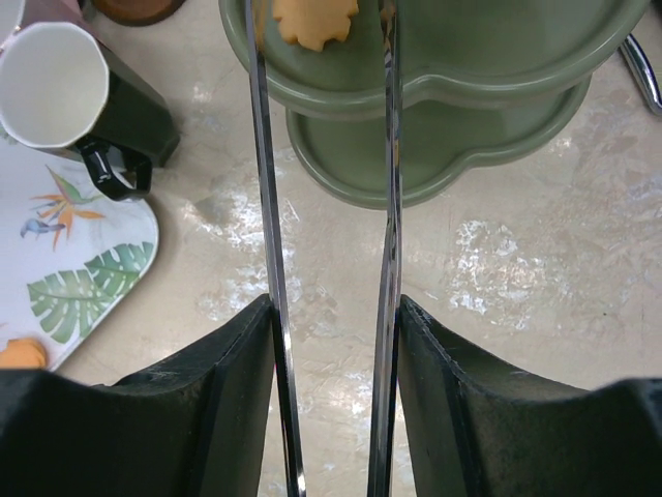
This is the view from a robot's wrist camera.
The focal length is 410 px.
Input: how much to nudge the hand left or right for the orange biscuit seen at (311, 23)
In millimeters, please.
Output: 13 millimeters left.
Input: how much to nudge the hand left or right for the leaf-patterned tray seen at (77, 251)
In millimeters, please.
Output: 238 millimeters left.
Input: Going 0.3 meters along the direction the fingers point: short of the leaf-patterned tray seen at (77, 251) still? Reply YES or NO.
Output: NO.
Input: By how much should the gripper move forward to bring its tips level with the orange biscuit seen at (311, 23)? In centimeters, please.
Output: 14 centimeters.
